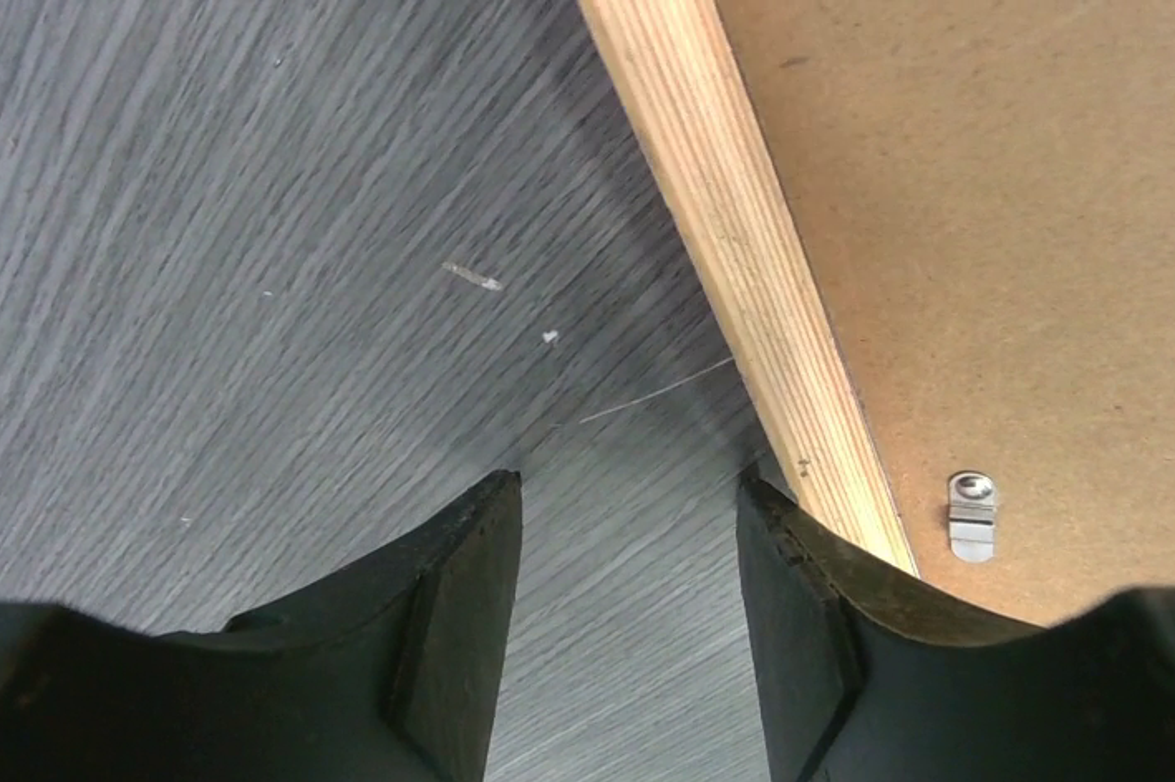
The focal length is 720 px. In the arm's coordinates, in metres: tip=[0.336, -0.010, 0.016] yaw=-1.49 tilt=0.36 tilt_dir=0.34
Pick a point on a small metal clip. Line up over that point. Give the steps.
Small metal clip: at (973, 501)
Going straight down, the gripper lands at: (628, 482)
Gap right in the image ≈ 0.072 m
Gap up in the image ≈ -0.001 m
Image right, in the arm's axes = (cos(yaw), sin(yaw)) = (cos(-1.49), sin(-1.49)) = (0.081, -0.997)
Image up, in the arm's axes = (-sin(yaw), cos(yaw)) = (0.997, 0.081)
Move = gap right × image right + gap up × image up = 0.072 × (0.081, -0.997) + (-0.001) × (0.997, 0.081) = (0.005, -0.072) m
Target = tip + move = (0.336, -0.010) + (0.005, -0.072) = (0.341, -0.082) m
Distance to move = √(0.005² + (-0.072)²) = 0.072 m
Lined up before the move (within 0.02 m)? 0.072 ≥ 0.02, so no
